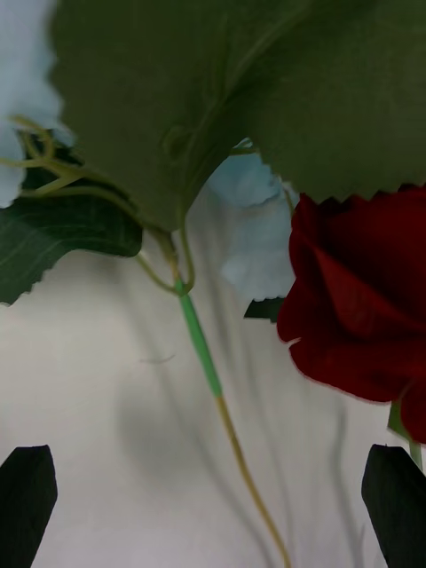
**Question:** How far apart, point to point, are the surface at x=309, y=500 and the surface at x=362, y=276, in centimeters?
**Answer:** Around 15 centimeters, point to point.

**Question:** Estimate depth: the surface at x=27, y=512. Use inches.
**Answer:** Looks like 3 inches.

